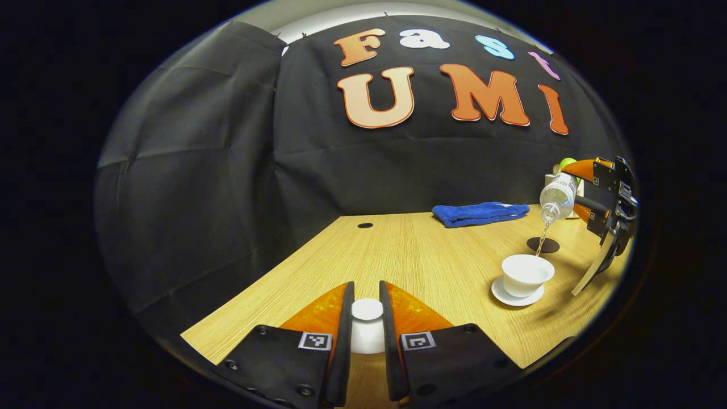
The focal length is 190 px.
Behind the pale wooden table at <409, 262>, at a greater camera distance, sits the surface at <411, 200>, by 32.3 cm.
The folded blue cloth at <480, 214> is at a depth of 49.0 cm.
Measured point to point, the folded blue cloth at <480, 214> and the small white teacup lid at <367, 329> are 55.0 cm apart.
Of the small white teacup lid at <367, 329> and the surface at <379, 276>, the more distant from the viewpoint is the surface at <379, 276>.
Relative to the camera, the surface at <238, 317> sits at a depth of 17.5 cm.
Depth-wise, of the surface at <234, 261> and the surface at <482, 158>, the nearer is the surface at <234, 261>.
